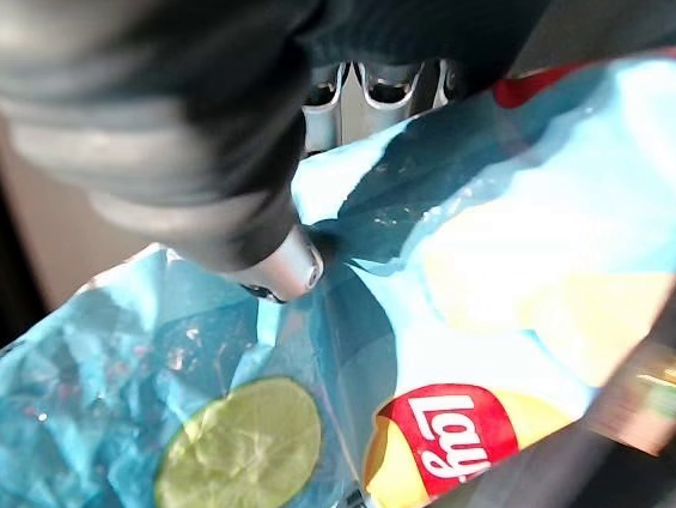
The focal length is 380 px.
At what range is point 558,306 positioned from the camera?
4.26 inches

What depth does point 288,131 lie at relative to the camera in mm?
66

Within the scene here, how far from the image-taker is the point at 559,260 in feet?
0.358

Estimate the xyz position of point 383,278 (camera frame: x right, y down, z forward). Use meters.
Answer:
(0.014, 0.008, 0.121)

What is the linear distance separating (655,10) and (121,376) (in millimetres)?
190

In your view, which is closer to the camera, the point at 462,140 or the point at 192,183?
the point at 192,183

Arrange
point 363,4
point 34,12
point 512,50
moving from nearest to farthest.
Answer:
point 34,12
point 363,4
point 512,50

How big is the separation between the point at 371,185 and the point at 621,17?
8.4cm

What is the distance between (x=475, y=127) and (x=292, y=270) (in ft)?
0.254

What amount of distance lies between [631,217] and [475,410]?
2.66 inches

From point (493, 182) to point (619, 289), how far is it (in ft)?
0.145

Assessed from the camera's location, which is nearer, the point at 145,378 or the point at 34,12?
the point at 34,12

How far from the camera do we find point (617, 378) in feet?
0.397

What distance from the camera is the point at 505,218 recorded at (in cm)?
11.4

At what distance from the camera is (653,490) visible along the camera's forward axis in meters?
0.139

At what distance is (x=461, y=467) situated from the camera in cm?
10.9

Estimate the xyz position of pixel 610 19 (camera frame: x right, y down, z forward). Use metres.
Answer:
(0.077, -0.066, 0.113)

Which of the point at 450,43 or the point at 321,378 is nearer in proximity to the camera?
the point at 450,43

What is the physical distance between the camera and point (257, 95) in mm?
55

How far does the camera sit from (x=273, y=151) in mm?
64

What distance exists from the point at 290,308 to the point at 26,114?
89mm

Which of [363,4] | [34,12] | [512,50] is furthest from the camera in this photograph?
[512,50]

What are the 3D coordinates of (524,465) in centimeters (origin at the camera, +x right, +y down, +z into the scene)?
(7.2, 8.2, 14.7)
